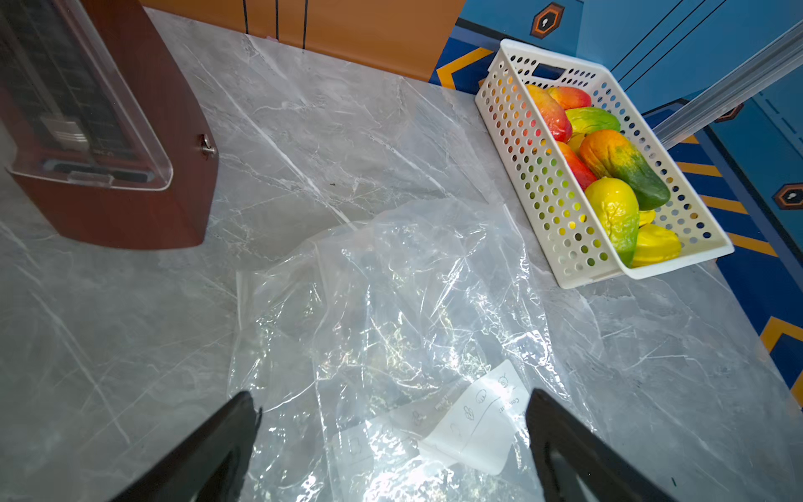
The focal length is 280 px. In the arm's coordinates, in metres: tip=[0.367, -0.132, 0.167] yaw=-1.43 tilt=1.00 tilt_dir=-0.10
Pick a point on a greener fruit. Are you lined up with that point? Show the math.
Greener fruit: pixel (612, 157)
Where the gripper would land if lowered straight down: (326, 406)
Error right in the picture ≈ 0.330 m
Error up in the picture ≈ 0.269 m
Picture right, in the arm's axes = (cos(yaw), sin(yaw)) = (cos(-1.43), sin(-1.43)) = (0.140, -0.990)
Picture up, in the arm's axes = (-sin(yaw), cos(yaw)) = (0.990, 0.140)
Move = error right · picture right + error up · picture up = 0.330 · (0.140, -0.990) + 0.269 · (0.990, 0.140) = (0.313, -0.289) m
Goal = tip + move = (0.367, -0.132) + (0.313, -0.289) = (0.680, -0.421) m
Length of the move = √(0.313² + (-0.289)²) = 0.426 m
Lined up (within 0.02 m)? 0.426 ≥ 0.02, so no
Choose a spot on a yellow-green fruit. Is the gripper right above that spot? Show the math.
Yellow-green fruit: pixel (612, 197)
Where the gripper would land if lowered straight down: (326, 406)
Error right in the picture ≈ 0.305 m
Error up in the picture ≈ 0.205 m
Picture right, in the arm's axes = (cos(yaw), sin(yaw)) = (cos(-1.43), sin(-1.43)) = (0.140, -0.990)
Picture up, in the arm's axes = (-sin(yaw), cos(yaw)) = (0.990, 0.140)
Move = error right · picture right + error up · picture up = 0.305 · (0.140, -0.990) + 0.205 · (0.990, 0.140) = (0.246, -0.273) m
Goal = tip + move = (0.367, -0.132) + (0.246, -0.273) = (0.613, -0.405) m
Length of the move = √(0.246² + (-0.273)²) = 0.367 m
Lined up (within 0.02 m)? 0.367 ≥ 0.02, so no
